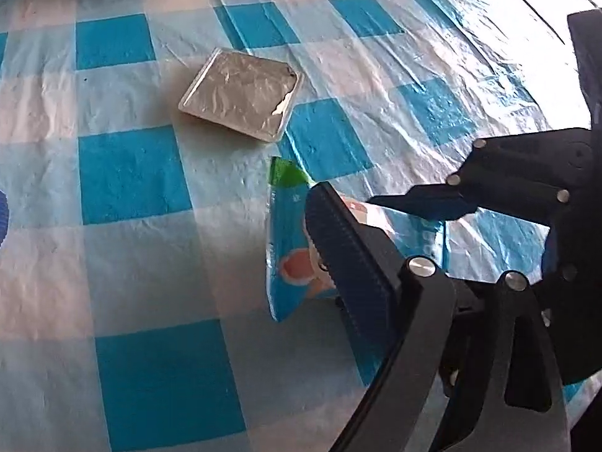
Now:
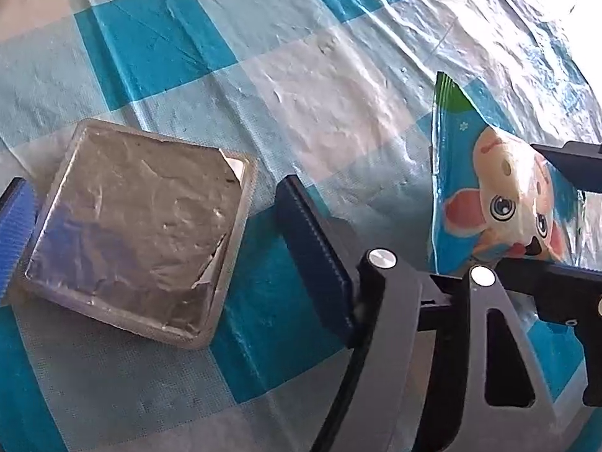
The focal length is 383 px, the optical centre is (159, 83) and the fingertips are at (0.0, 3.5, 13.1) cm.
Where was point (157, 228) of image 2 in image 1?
[260, 88]
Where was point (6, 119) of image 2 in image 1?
[174, 45]
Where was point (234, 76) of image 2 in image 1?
[298, 48]
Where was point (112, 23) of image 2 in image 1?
[235, 15]
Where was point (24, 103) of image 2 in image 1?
[185, 40]
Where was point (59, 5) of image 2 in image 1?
[204, 1]
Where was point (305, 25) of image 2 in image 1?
[338, 34]
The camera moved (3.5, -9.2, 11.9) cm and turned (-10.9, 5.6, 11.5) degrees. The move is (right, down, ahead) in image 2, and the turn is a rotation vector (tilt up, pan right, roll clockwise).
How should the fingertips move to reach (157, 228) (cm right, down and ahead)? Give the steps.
Same point in image 1: (260, 88)
Lens distortion: small
Without the rotation = (260, 88) rotated by (10.9, -5.6, -11.5) degrees = (214, -1)
Disparity in y = -1 − 228 = -229 px
Pixels from centre = -1 − 83 = -84 px
Depth = (focal length × move down − pixels from centre × move ahead) ÷ disparity = (383 × (-9.2) − (-84) × 11.9) ÷ (-229) = (-3523.6 − (-999.6)) ÷ (-229) = -2524 ÷ (-229) = 11.0 cm
Right of the camera ≈ -0.1 cm
Down from the camera ≈ 4.4 cm
Offset = (right, down, depth) − fingertips = (-0.1, 4.4, 11.0) − (0.0, 3.5, 13.1) = (-0.1, 0.9, -2.1) cm
Between the fingers? yes
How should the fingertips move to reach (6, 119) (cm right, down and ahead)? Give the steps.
Same point in image 1: (174, 45)
Lens distortion: small
Without the rotation = (174, 45) rotated by (10.9, -5.6, -11.5) degrees = (121, -29)
Disparity in y = -29 − 119 = -148 px
Pixels from centre = -29 − 83 = -112 px
Depth = (focal length × move down − pixels from centre × move ahead) ÷ disparity = (383 × (-9.2) − (-112) × 11.9) ÷ (-148) = (-3523.6 − (-1332.8)) ÷ (-148) = -2190.8 ÷ (-148) = 14.8 cm
Right of the camera ≈ -6.3 cm
Down from the camera ≈ 1.5 cm
Offset = (right, down, depth) − fingertips = (-6.3, 1.5, 14.8) − (0.0, 3.5, 13.1) = (-6.3, -2.0, 1.7) cm
Between the fingers? no
